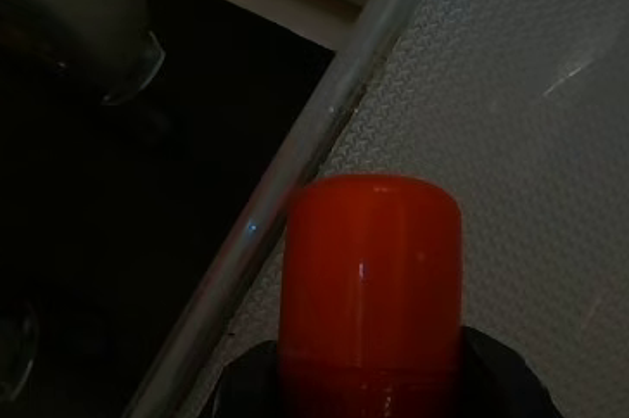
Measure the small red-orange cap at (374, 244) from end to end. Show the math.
Actual span ~ 2.5 cm
Opposite edges: (367, 367), (379, 175)
Span in the image = sqrt((379 - 367)**2 + (367 - 175)**2) = 192 px
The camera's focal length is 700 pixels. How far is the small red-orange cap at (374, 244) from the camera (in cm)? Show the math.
Depth = focal length * actual span / span in the image = 700 * 2.5 / 192 = 9.1 cm
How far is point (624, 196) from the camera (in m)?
0.140
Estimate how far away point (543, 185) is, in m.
0.138
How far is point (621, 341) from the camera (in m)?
0.135
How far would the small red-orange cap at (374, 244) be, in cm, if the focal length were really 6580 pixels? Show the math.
Depth = focal length * actual span / span in the image = 6580 * 2.5 / 192 = 85.7 cm
